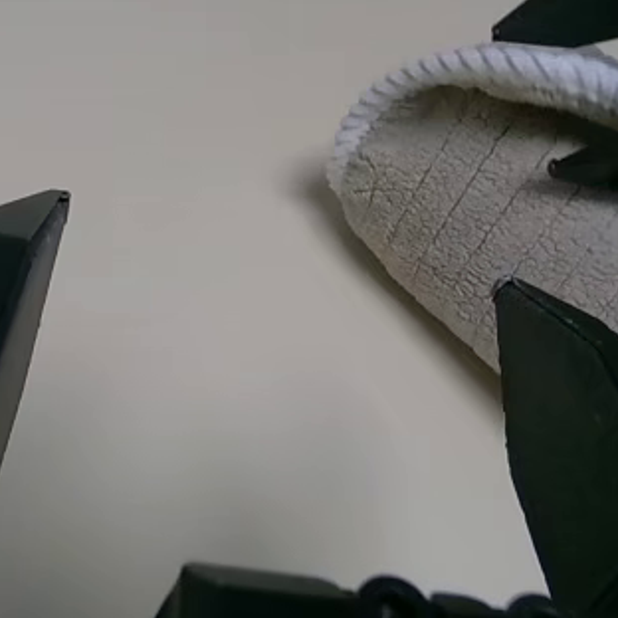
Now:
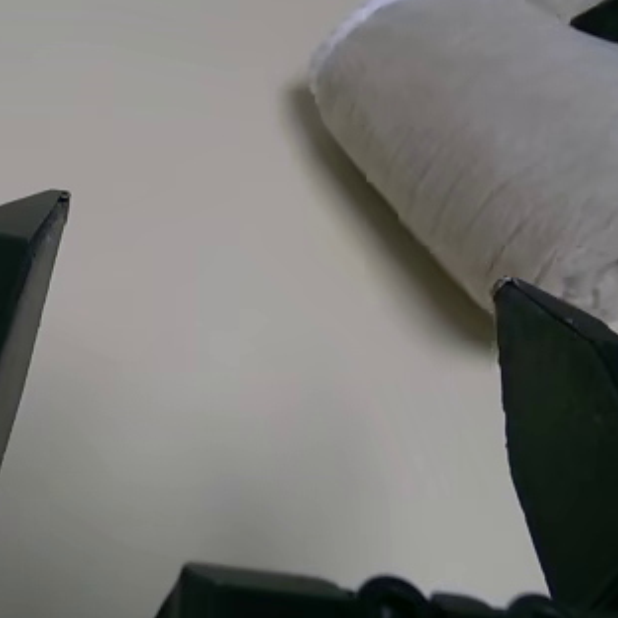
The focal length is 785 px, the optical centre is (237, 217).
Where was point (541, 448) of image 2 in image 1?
on the gripper
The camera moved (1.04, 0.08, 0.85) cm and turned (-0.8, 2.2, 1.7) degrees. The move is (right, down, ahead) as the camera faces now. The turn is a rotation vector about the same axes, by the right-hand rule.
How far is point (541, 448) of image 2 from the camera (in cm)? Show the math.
Match in image 1: it moves with the camera, so can't triangulate
Depth by eye ≈ 10.5 cm
